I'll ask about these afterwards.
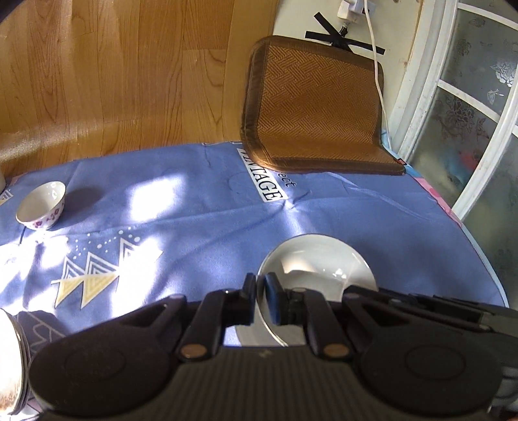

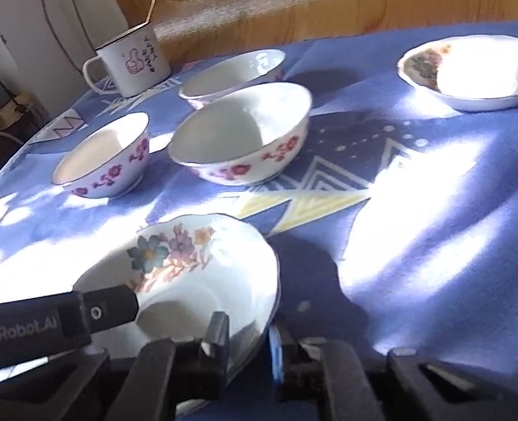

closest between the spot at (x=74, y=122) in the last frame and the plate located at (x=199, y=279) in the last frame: the plate located at (x=199, y=279) in the last frame
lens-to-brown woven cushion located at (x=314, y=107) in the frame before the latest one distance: 20 in
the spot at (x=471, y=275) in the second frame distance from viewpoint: 6 in
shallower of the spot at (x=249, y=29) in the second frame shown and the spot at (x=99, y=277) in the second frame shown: the spot at (x=99, y=277) in the second frame shown
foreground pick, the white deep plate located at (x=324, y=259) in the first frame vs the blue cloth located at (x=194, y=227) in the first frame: the white deep plate
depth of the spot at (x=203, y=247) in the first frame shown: 10 in
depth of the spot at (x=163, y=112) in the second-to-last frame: 17 in
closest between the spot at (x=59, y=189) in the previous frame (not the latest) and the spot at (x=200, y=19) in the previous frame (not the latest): the spot at (x=59, y=189) in the previous frame (not the latest)
